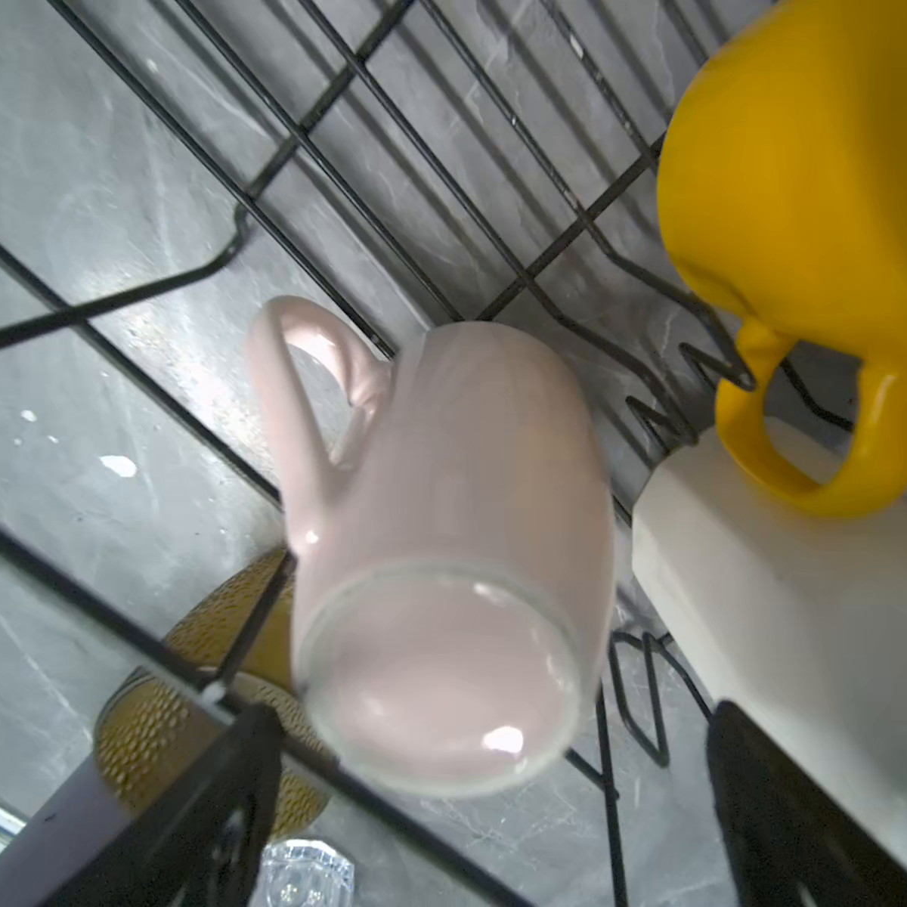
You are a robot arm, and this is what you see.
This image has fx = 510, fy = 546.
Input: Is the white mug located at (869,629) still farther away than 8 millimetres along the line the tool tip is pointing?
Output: yes
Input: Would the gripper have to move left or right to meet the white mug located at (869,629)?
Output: right
